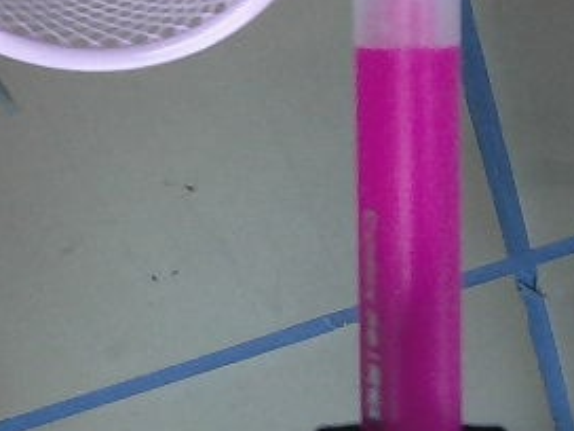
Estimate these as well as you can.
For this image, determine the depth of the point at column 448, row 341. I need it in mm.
146 millimeters
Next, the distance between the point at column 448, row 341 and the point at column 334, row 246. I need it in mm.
240 millimeters
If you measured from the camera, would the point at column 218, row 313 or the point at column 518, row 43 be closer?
the point at column 518, row 43
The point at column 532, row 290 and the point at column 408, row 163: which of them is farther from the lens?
the point at column 532, row 290
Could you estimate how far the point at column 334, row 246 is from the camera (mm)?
385 millimeters
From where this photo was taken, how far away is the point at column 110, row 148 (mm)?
340 millimeters
